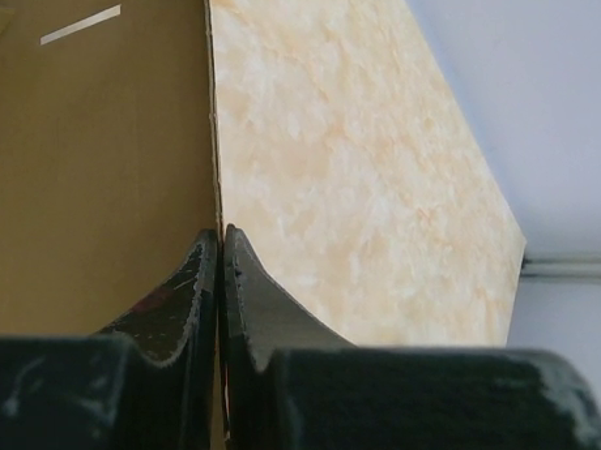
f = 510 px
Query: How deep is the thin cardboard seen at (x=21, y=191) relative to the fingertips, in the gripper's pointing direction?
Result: Still 5.3 centimetres.
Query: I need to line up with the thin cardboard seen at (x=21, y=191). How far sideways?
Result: Probably 8.7 centimetres left.
